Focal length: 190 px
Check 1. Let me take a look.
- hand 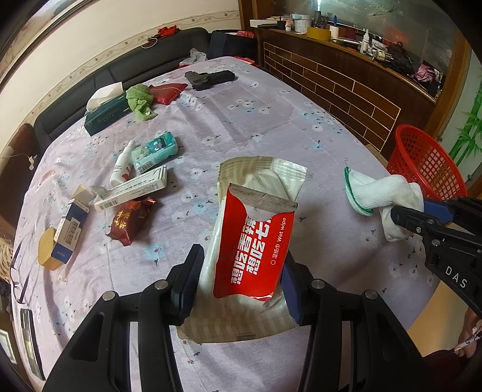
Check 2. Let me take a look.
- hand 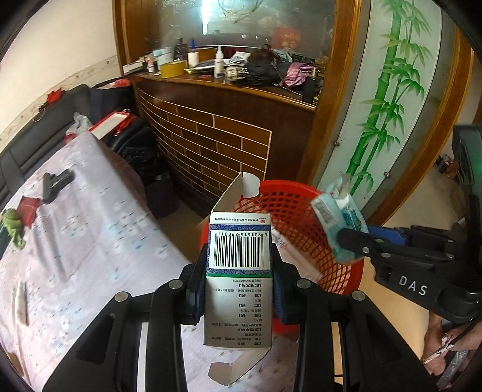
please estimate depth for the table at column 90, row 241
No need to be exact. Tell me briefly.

I'd estimate 23 cm.

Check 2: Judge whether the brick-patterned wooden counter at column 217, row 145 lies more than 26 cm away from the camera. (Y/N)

Y

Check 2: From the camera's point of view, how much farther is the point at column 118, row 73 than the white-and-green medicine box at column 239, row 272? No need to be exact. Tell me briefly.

My estimate is 97 cm.

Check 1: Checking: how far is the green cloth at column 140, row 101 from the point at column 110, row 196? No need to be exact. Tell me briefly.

I get 28 cm.

